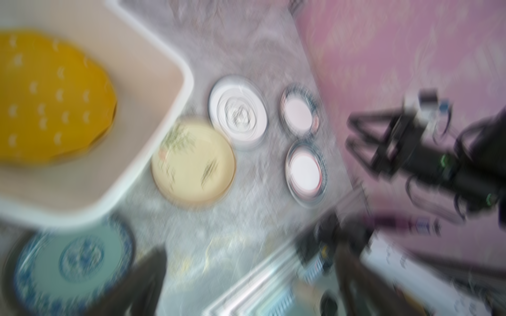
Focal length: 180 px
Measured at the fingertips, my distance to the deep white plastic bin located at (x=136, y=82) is thirty-five centimetres.
